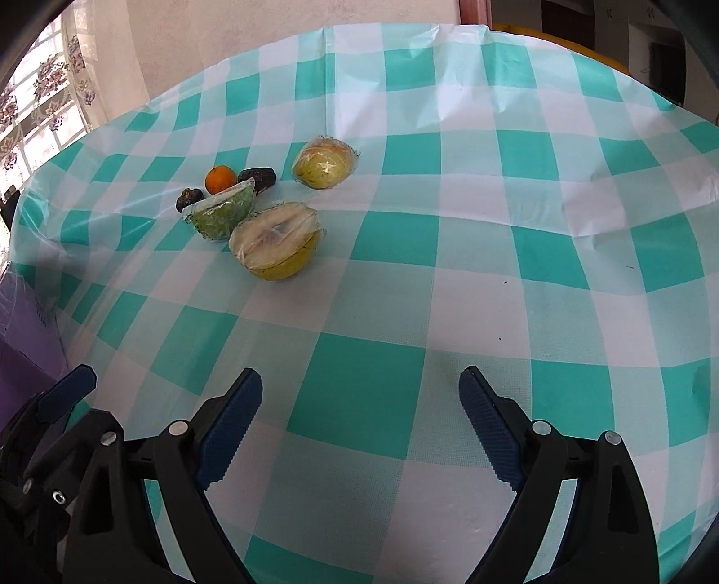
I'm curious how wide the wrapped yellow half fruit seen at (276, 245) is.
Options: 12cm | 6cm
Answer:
6cm
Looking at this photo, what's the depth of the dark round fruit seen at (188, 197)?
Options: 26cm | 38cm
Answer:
26cm
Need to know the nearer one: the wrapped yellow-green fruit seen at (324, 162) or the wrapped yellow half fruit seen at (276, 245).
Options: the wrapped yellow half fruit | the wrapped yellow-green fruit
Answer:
the wrapped yellow half fruit
